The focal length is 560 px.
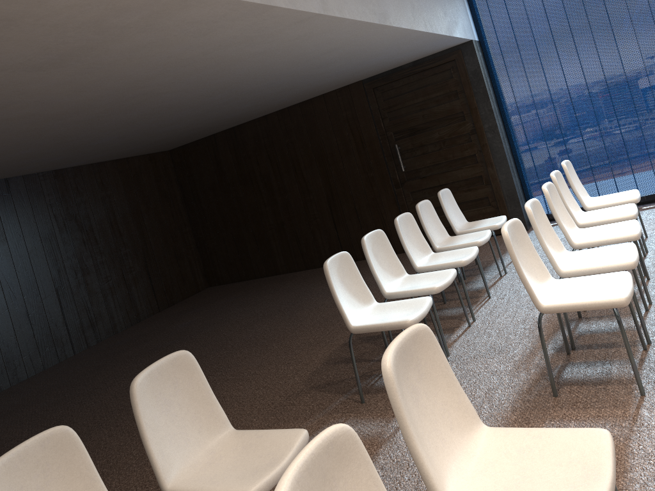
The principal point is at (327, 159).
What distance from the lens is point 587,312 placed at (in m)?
3.90

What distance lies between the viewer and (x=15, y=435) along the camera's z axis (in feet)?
15.8

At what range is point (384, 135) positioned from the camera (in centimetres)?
766

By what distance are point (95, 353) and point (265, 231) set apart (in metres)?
2.95

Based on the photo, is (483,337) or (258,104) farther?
(258,104)

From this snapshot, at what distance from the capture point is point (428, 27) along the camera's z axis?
5.56 metres

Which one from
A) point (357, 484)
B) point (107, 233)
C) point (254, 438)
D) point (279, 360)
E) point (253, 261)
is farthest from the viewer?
point (253, 261)

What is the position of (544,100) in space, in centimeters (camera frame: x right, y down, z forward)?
(264, -72, 683)

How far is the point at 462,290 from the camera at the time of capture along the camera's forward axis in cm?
526

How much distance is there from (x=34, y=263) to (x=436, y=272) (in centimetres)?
549

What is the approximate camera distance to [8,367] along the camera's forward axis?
262 inches

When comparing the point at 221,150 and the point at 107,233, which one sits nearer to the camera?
the point at 107,233

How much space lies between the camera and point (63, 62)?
10.2ft

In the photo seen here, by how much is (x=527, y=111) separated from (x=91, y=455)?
5762 millimetres

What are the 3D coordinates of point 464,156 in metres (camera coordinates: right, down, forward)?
(1.76, -0.03, 7.22)

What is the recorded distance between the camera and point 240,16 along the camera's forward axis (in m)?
3.22

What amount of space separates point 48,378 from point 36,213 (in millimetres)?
2114

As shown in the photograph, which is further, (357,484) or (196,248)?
(196,248)

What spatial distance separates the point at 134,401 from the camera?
2227mm

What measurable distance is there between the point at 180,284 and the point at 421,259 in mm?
5530

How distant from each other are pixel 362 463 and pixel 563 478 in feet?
2.14

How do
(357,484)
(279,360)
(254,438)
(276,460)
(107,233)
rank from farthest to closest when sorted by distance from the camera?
(107,233), (279,360), (254,438), (276,460), (357,484)

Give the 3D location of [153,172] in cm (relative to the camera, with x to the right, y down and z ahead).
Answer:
(-287, 22, 925)
